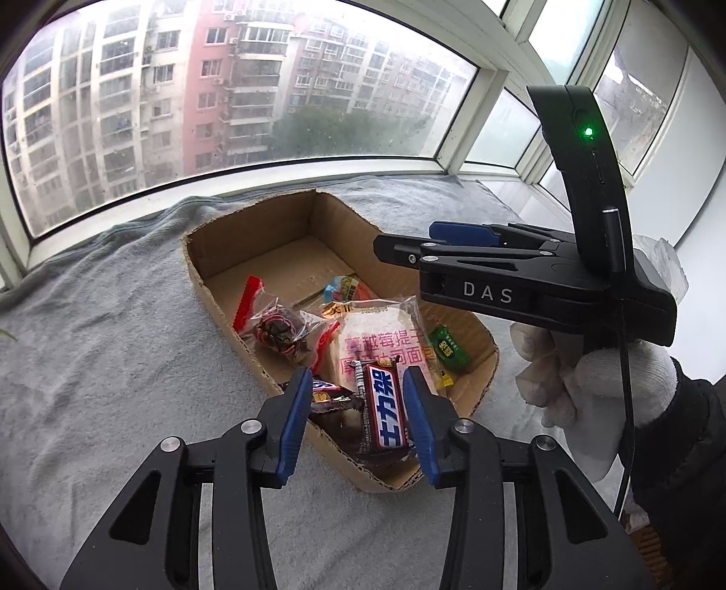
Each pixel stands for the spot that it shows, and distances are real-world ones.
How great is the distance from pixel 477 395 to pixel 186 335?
244mm

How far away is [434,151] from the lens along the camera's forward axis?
0.605m

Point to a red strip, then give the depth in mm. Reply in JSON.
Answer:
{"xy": [247, 303], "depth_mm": 213}

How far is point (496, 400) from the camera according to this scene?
26.1cm

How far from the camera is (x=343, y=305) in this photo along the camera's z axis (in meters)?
0.228

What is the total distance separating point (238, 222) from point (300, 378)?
191 mm

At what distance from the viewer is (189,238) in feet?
0.664

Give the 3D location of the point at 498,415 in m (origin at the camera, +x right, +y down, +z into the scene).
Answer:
(0.147, 0.118, 0.250)

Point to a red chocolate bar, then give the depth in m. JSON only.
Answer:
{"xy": [384, 411], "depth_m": 0.164}

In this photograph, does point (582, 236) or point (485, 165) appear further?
point (485, 165)

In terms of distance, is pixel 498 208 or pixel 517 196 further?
pixel 517 196

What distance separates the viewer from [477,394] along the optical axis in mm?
192

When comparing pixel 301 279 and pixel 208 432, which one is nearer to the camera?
pixel 208 432

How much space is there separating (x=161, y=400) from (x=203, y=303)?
9.7 cm

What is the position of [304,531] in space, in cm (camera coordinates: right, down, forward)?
(-3.8, 16.1, 14.5)

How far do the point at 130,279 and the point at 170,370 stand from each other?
0.119 metres

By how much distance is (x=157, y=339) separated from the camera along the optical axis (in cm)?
19.7

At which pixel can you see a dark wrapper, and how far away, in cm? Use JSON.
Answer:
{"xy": [329, 395], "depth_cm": 16.0}

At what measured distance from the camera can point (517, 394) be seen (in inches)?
10.76

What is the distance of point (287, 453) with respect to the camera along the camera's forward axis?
0.073 m
